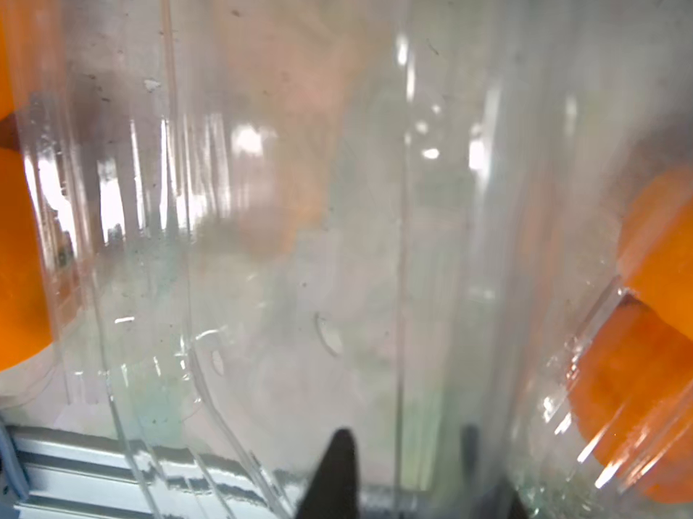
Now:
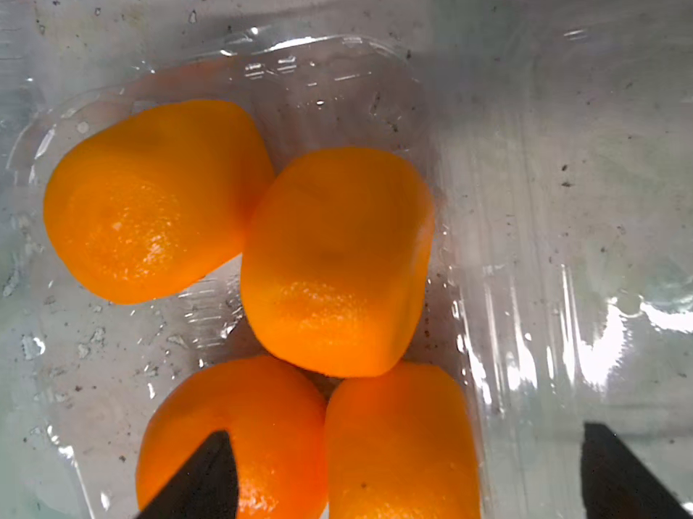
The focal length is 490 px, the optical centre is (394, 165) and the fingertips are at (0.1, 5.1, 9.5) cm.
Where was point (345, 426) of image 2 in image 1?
out of view
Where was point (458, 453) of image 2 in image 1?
[3, 236]
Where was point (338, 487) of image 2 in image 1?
out of view
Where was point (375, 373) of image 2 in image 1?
out of view
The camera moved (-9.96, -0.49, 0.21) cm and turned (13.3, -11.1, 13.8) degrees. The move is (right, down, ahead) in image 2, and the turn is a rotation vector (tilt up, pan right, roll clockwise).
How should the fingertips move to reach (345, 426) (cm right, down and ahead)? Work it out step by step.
Same point in image 1: out of view, so can't triangulate
Depth by eye ≈ 16.4 cm
Right of the camera ≈ -1.7 cm
Down from the camera ≈ 8.1 cm
Offset = (right, down, depth) − fingertips = (-1.7, 8.1, 16.4) − (0.1, 5.1, 9.5) = (-1.8, 3.0, 6.9) cm
Between the fingers? no
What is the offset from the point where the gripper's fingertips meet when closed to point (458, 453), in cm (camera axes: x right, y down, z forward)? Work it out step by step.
Same point in image 1: (3, 236)
Lens distortion: small
With the camera's turn undone = (3, 236) rotated by (-13.3, 11.1, -13.8) degrees = (154, 420)
Parallax in x = 154 − 458 = -304 px
Pixels from centre = 154 − 394 = -240 px
Depth = (focal length × move right − pixels from centre × move ahead) / parallax = (490 × (-9.96) − (-240) × 0.21) / (-304) = (-4880.4 − (-50.4)) / (-304) = -4830 / (-304) = 15.9 cm
Right of the camera ≈ 2.1 cm
Down from the camera ≈ 8.7 cm
Offset = (right, down, depth) − fingertips = (2.1, 8.7, 15.9) − (0.1, 5.1, 9.5) = (2.0, 3.6, 6.4) cm
Between the fingers? no
